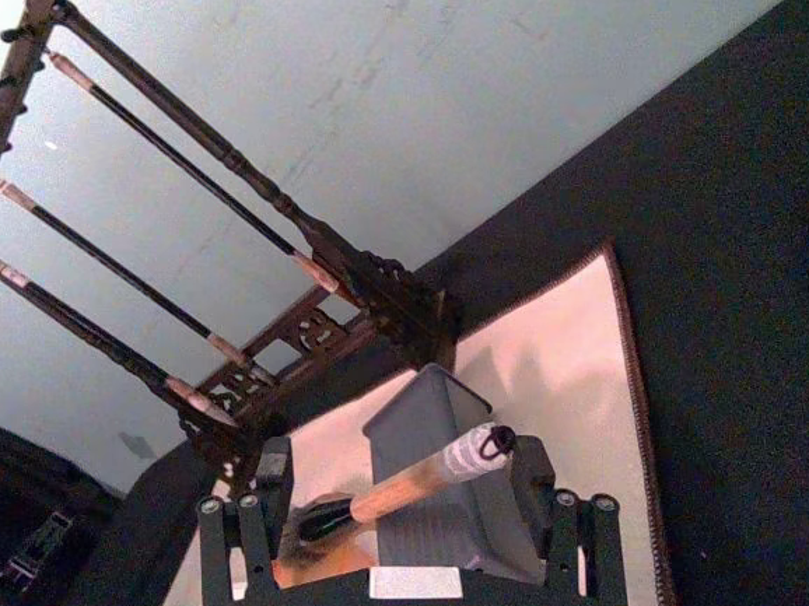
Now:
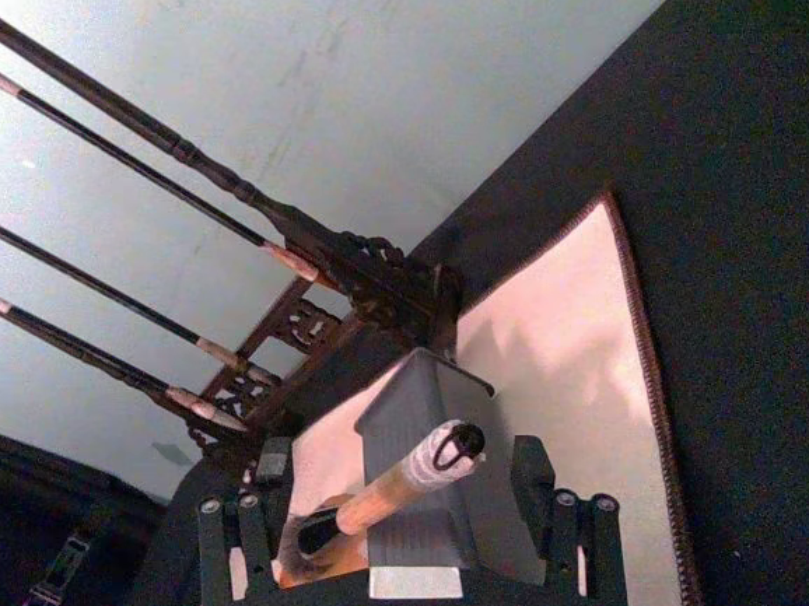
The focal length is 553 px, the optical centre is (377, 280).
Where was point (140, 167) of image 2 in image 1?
[191, 168]
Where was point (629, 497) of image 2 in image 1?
hidden
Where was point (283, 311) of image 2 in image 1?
[296, 317]
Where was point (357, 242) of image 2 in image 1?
[375, 262]
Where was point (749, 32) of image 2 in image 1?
[740, 127]
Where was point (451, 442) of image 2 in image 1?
[491, 439]
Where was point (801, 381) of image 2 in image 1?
[763, 421]
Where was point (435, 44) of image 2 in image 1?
[462, 91]
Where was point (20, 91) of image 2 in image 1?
[92, 86]
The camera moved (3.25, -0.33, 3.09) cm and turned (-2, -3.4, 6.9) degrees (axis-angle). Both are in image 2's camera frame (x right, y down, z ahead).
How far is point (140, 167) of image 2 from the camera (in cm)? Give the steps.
In image 1: (191, 168)
Lens distortion: small
Corrected for the turn = (191, 168) rotated by (2, 3.4, -6.9) degrees = (213, 171)
Shift in x = 213 - 140 = 73 px
Pixels from centre = 213 - 377 = -164 px
Depth = (focal length · move right - pixels from centre · move ahead) / shift = (553 · 3.25 - (-164) · 3.09) / 73 = (1797.25 - (-506.76)) / 73 = 2304.01 / 73 = 31.6 cm
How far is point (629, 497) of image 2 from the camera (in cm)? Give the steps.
In image 1: hidden, so can't triangulate
Depth ≈ 18.8 cm
